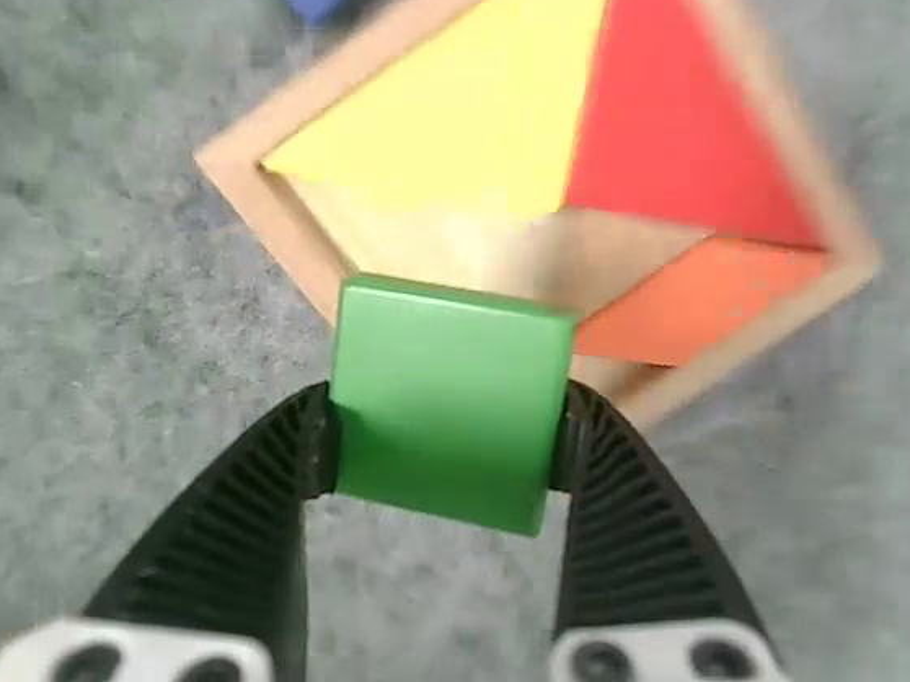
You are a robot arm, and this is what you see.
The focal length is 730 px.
What gripper opening do I need for the green square in centimetres?

4

the green square or the yellow triangle at x=463, y=126 nearer to camera

green square

the depth at the red triangle at x=674, y=150 in centimetres?

18

